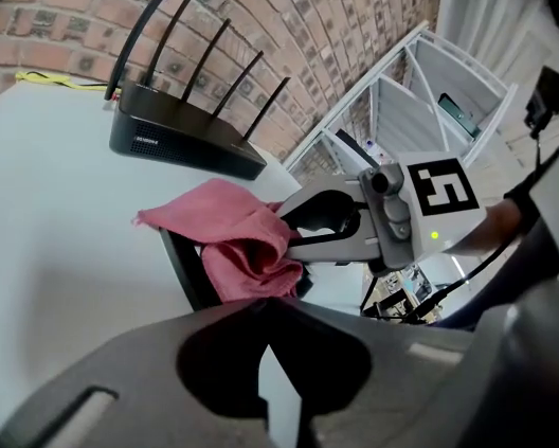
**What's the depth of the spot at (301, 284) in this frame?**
It's roughly 0.173 m from the lens.

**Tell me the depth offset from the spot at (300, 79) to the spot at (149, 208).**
Estimated -0.356 m.

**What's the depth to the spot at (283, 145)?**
Approximately 0.737 m.

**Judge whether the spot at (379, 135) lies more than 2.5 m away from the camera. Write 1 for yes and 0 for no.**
0

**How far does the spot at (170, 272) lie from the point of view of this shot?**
It's about 0.095 m away.

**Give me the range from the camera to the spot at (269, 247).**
Estimated at 0.124 m.

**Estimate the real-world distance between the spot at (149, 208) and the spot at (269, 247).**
Looks like 0.108 m.

